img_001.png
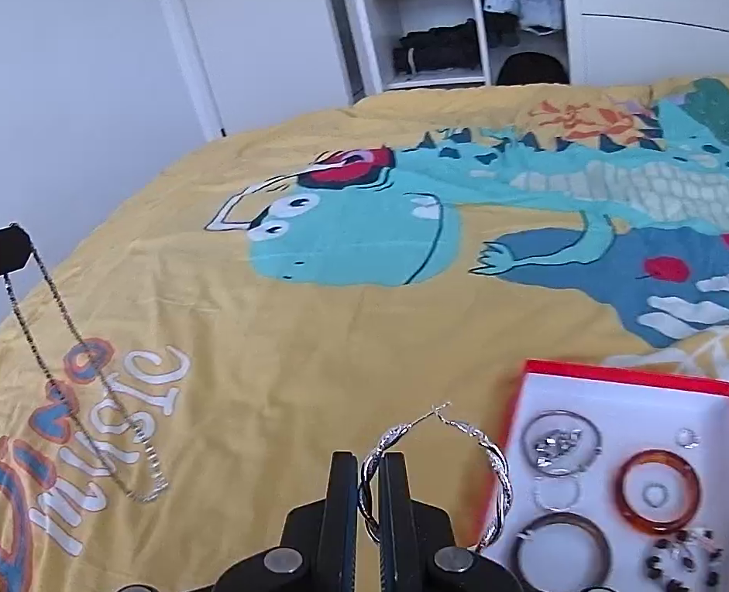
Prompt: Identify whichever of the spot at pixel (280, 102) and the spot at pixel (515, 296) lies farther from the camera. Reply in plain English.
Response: I think the spot at pixel (280, 102).

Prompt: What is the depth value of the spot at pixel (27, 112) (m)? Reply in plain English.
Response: The spot at pixel (27, 112) sits about 1.43 metres away.

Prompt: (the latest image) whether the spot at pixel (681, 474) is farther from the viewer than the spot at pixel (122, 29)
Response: no

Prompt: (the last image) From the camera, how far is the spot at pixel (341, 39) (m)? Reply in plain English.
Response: Roughly 1.89 metres from the viewpoint.

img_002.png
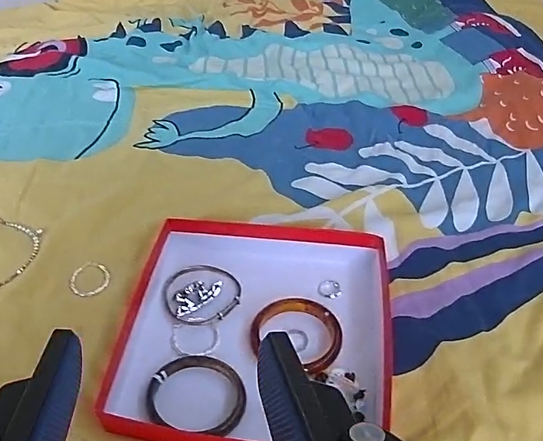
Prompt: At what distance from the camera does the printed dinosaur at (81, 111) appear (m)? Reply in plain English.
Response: 0.67 metres or so.

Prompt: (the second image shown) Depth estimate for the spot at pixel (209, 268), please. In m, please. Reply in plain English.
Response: Somewhere near 0.44 metres.

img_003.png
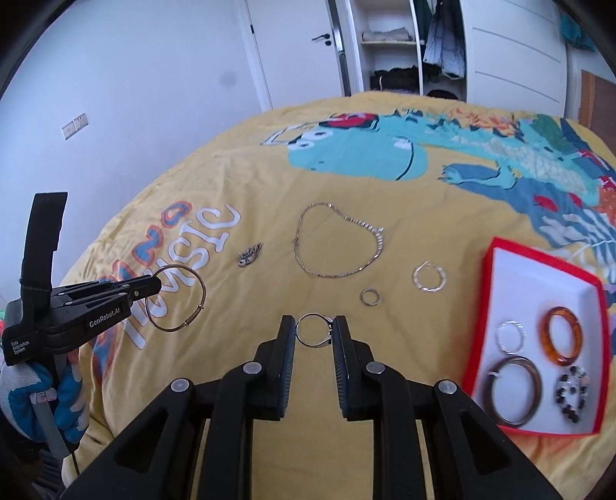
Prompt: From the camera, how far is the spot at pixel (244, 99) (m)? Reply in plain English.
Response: I'd estimate 1.81 metres.

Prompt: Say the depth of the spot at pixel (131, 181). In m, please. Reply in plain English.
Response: Depth: 1.13 metres.

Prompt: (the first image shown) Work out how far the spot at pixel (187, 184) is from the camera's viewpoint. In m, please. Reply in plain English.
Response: Maybe 1.09 metres.

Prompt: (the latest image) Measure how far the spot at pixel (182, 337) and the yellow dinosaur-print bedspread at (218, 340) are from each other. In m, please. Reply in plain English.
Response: Estimated: 0.05 metres.

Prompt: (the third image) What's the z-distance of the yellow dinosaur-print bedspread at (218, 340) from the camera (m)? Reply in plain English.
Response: Roughly 0.24 metres.

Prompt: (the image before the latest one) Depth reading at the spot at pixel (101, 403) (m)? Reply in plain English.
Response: Approximately 0.31 metres.

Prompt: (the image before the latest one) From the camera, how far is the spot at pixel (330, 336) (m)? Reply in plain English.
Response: Somewhere near 0.39 metres.

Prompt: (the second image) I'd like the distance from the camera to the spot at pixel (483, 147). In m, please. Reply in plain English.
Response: Close to 0.61 metres.

